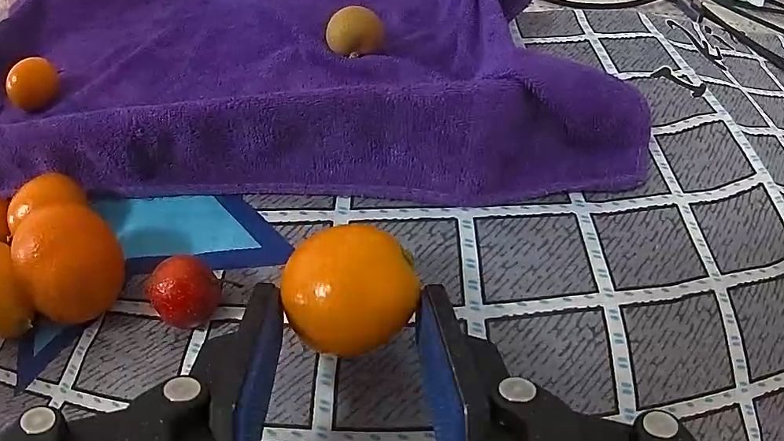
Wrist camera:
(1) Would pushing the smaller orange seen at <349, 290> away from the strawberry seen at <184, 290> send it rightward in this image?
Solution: Yes
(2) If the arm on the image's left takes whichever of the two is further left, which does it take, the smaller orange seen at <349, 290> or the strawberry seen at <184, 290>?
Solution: The strawberry
